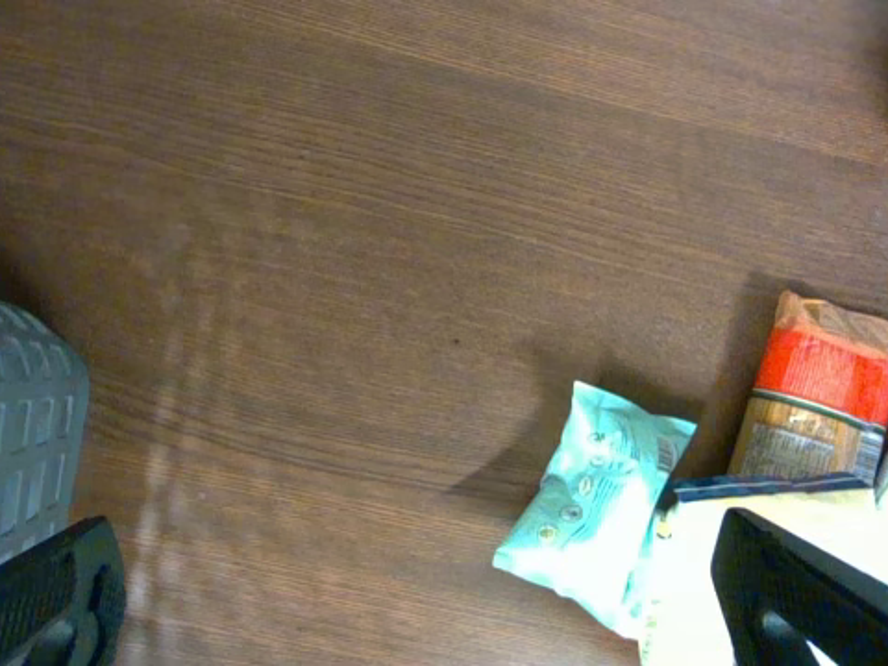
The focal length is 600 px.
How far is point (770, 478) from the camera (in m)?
0.33
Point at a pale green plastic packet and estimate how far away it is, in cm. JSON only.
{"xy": [574, 546], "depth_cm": 33.2}
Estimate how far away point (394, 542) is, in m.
0.37
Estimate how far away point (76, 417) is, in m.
0.35
